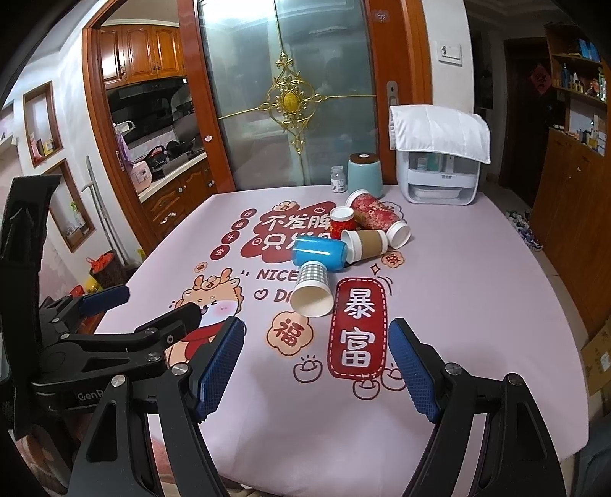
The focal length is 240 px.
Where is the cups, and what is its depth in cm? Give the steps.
Pixel: (340, 249)
Endpoints: (292, 250), (346, 256)
Size in the image = sqrt((346 - 292)**2 + (256 - 250)**2) = 54 px
Physical size ~ 11.0 cm
Depth = focal length * physical size / size in the image = 240 * 11.0 / 54 = 48.9 cm
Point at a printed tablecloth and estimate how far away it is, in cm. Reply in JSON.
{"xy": [477, 306], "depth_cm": 36.7}
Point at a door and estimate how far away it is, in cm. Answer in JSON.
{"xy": [290, 96], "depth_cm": 67.3}
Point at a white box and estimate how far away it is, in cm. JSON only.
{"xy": [439, 180], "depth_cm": 58.8}
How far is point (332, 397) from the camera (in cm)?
29.5
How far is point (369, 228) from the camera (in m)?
0.540
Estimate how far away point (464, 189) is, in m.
0.605
